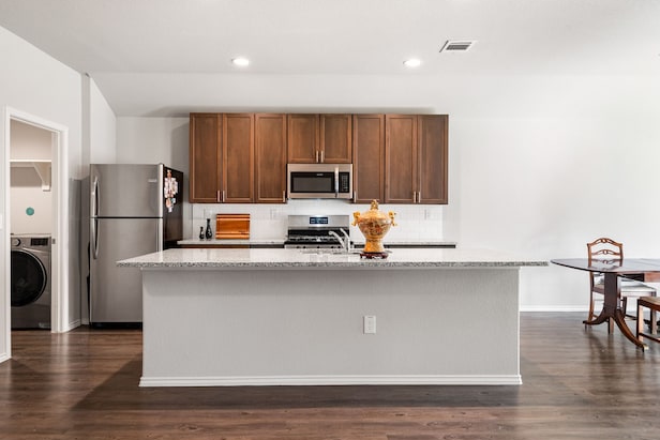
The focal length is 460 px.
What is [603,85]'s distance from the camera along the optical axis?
193 inches

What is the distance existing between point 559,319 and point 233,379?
3.59m

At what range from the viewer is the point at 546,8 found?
307 centimetres

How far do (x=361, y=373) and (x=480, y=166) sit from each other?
329cm

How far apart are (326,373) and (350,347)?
0.23 m

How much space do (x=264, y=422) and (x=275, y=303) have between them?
29.0 inches

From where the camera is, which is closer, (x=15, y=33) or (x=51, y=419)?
(x=51, y=419)

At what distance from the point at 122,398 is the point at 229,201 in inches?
103

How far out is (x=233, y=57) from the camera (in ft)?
13.4

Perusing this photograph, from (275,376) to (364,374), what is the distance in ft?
1.84

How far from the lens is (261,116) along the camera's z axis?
493cm

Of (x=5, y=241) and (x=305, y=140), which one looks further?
(x=305, y=140)

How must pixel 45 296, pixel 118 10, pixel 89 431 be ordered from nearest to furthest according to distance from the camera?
pixel 89 431
pixel 118 10
pixel 45 296

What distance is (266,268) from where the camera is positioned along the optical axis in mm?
2619

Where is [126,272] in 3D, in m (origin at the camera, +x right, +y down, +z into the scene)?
(-1.98, 0.51, 4.49)

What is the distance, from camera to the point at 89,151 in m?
4.62

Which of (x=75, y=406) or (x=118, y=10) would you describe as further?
(x=118, y=10)

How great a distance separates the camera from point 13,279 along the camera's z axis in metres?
4.38

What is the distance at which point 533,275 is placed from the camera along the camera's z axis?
5337 millimetres

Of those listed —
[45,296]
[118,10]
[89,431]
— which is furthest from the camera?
[45,296]

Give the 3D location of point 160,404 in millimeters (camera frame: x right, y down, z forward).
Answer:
(-954, 1034, 2586)

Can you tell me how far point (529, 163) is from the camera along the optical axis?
17.6 ft

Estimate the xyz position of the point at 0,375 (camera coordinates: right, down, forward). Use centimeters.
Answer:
(-220, 104, 307)
